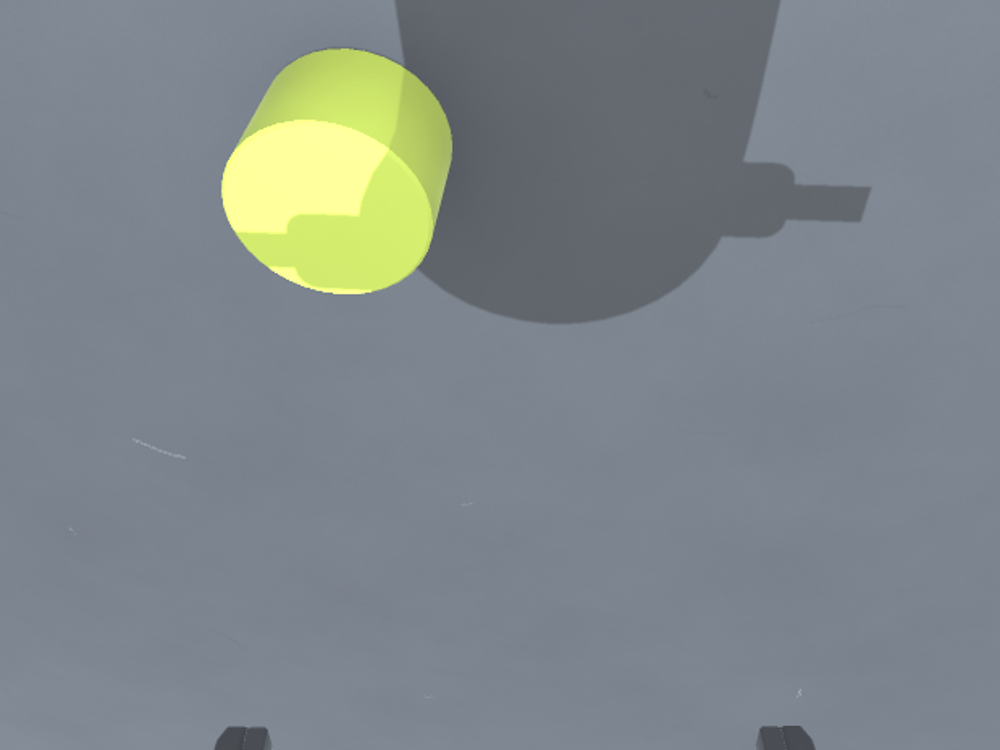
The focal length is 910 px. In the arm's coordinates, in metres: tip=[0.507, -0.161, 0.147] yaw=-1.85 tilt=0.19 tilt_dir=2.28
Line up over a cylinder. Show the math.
Cylinder: at (340, 173)
Where the gripper would land: (568, 124)
Offset right in the image ≈ -0.044 m
Offset up in the image ≈ 0.005 m (measured parallel to the ground, though from here the point appears below the landing spot)
Image right, in the arm's axes = (cos(yaw), sin(yaw)) = (cos(-1.85), sin(-1.85)) = (-0.276, -0.961)
Image up, in the arm's axes = (-sin(yaw), cos(yaw)) = (0.961, -0.276)
Move = offset right × image right + offset up × image up = -0.044 × (-0.276, -0.961) + 0.005 × (0.961, -0.276) = (0.017, 0.041) m
New position = tip + move = (0.507, -0.161) + (0.017, 0.041) = (0.524, -0.120) m
Length of the move = √(0.017² + 0.041²) = 0.044 m
Lined up before moving (within 0.02 m)? 0.044 ≥ 0.02, so no
